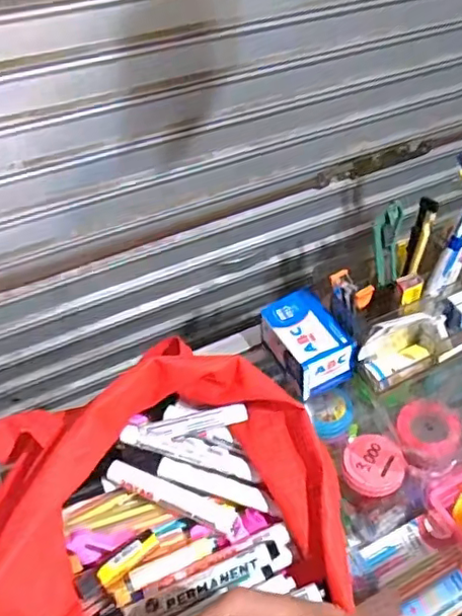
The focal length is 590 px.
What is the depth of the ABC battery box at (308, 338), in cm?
60.1
